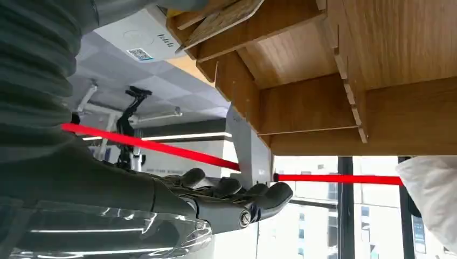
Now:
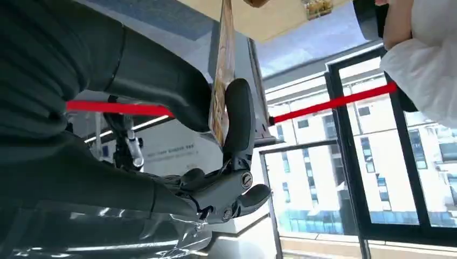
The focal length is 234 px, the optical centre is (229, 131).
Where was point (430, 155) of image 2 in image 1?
[431, 243]
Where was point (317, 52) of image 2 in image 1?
hidden
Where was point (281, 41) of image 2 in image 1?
hidden
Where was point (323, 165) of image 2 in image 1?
[317, 225]
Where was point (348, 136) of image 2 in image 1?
[349, 206]
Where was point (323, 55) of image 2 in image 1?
hidden
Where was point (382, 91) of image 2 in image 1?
[391, 183]
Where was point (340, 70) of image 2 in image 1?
hidden
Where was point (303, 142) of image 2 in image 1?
[302, 198]
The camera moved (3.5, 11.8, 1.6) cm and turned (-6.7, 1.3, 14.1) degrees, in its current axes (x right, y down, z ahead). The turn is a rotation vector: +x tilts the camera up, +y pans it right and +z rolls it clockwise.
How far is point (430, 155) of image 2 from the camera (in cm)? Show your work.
Match in image 1: (431, 243)
Lens distortion: small
With the camera's turn undone = (431, 243) rotated by (6.7, -1.3, -14.1) degrees = (432, 161)
Disparity in y = 161 - 155 = 6 px, too small to triangulate
Estimated depth ≈ 287.6 cm
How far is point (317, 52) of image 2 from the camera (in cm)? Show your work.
Match in image 1: hidden, so can't triangulate
Estimated depth ≈ 307.8 cm
